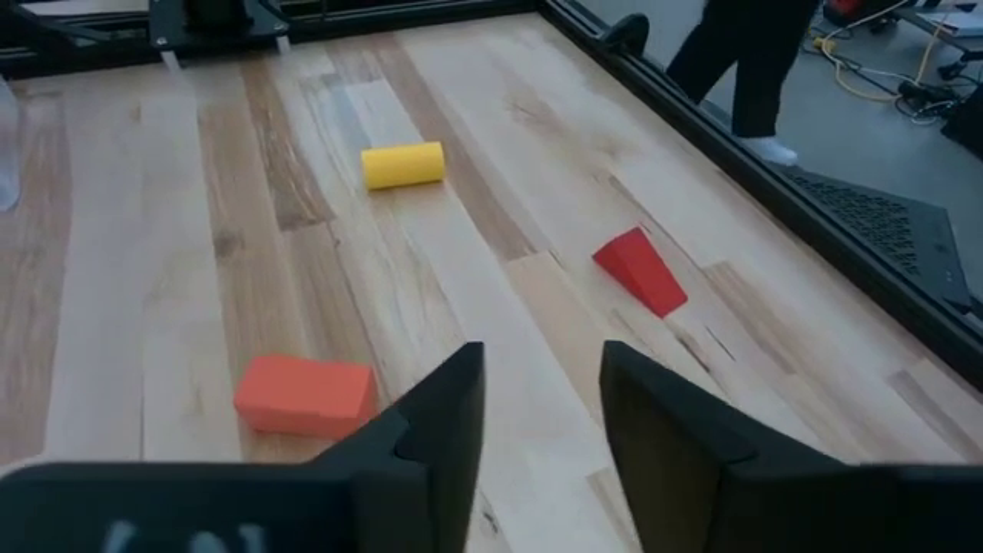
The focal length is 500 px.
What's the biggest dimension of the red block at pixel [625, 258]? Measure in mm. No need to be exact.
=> 59 millimetres
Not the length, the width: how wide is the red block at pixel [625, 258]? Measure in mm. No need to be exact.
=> 31 millimetres
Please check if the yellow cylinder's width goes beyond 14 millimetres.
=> yes
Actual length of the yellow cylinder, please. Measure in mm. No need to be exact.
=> 61 millimetres
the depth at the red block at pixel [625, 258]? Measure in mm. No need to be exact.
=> 329 millimetres
